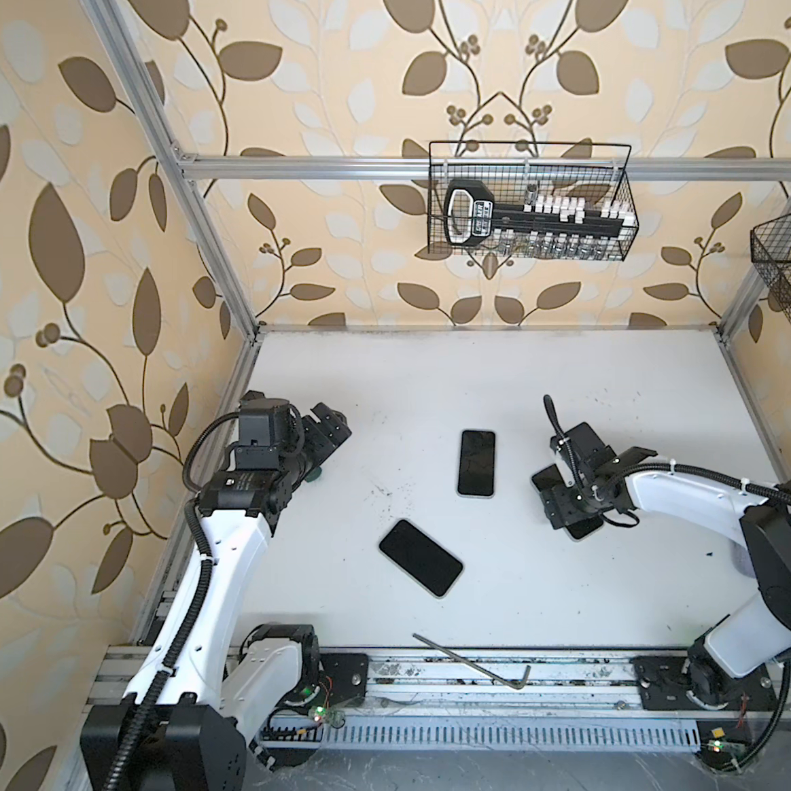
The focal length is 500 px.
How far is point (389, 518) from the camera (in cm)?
92.5
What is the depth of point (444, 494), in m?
0.951
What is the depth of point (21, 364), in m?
0.629
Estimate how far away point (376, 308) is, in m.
1.221
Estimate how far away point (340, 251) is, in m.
1.095
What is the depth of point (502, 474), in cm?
97.8
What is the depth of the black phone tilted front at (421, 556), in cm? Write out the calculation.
Real size: about 14.2 cm
Endpoints: (389, 531), (453, 582)
Apparent size = sqrt((453 - 389)^2 + (582 - 531)^2) = 82 px
Distance from the camera = focal length * real size / apparent size = 500 * 14.2 / 82 = 86.6 cm
